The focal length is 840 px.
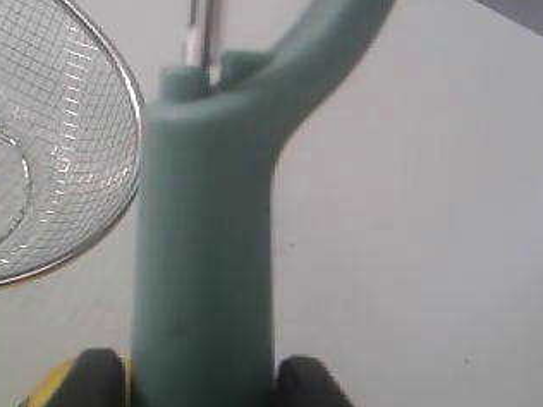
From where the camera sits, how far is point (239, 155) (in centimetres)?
10.5

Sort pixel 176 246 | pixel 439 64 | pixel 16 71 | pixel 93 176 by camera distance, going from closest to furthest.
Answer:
pixel 176 246 < pixel 93 176 < pixel 16 71 < pixel 439 64

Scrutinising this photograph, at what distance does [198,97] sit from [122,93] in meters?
0.32

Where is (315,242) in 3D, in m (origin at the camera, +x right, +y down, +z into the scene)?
(0.025, 0.023, 0.492)

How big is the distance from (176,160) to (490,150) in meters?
0.53

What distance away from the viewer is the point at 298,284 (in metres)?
0.47

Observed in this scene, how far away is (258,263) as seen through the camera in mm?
107

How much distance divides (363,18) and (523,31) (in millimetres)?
645

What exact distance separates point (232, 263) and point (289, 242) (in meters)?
0.38

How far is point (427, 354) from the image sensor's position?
0.47 meters

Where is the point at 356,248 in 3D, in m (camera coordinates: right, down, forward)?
(0.049, 0.026, 0.502)

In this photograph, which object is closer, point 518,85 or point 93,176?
point 93,176

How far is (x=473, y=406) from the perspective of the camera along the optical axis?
0.47m

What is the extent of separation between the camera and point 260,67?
10.9cm

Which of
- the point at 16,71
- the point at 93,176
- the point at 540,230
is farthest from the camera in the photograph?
the point at 540,230

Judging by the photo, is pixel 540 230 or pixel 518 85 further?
pixel 518 85

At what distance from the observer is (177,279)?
0.10m

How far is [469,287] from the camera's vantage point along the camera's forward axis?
51.8 centimetres

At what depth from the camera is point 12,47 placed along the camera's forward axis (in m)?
0.46

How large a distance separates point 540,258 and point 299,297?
18.0 centimetres

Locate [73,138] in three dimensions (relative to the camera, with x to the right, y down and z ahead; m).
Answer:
(-0.104, -0.034, 0.435)

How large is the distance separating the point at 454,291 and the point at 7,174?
0.27m

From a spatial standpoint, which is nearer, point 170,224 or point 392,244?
point 170,224
